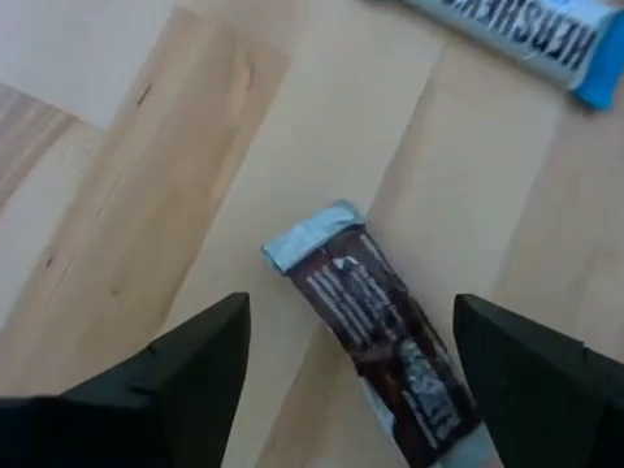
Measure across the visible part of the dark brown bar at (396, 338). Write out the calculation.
Real size: about 2.6 cm
Opposite edges: (355, 367), (426, 318)
Size in the image = sqrt((426 - 355)^2 + (367 - 318)^2) = 86 px
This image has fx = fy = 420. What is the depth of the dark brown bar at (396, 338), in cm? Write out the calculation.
Depth = focal length * real size / size in the image = 420 * 2.6 / 86 = 12.7 cm
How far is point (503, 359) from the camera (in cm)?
8.3
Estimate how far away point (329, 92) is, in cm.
13.8
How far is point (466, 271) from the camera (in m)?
0.13
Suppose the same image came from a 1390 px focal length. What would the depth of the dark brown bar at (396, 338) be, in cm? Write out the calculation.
Depth = focal length * real size / size in the image = 1390 * 2.6 / 86 = 42.0 cm
